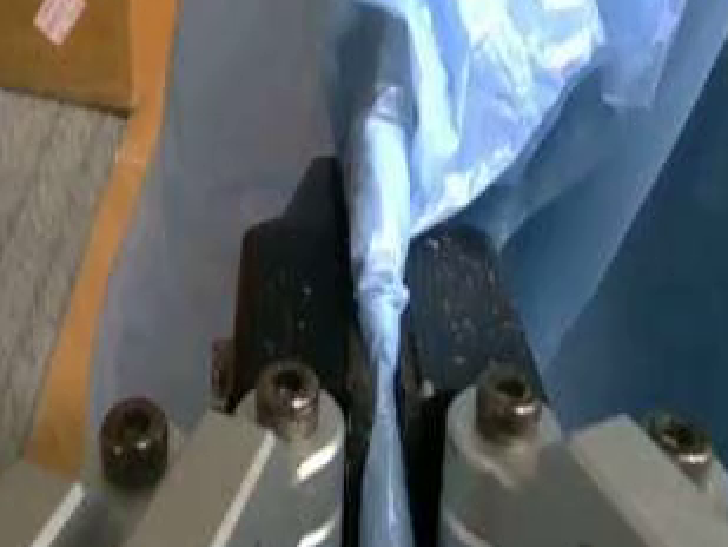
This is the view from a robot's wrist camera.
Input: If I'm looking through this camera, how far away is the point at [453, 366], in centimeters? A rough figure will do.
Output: Approximately 10 centimeters.
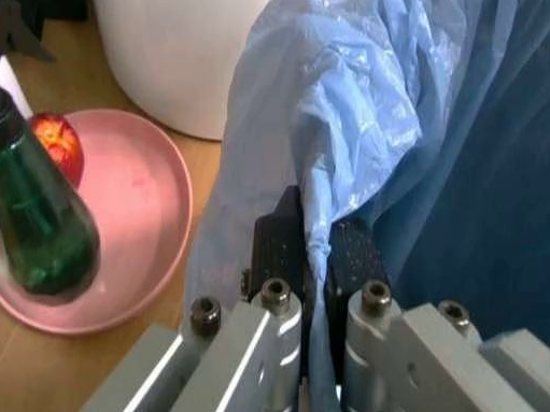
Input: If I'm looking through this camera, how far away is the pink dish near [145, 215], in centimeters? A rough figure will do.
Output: Approximately 41 centimeters.
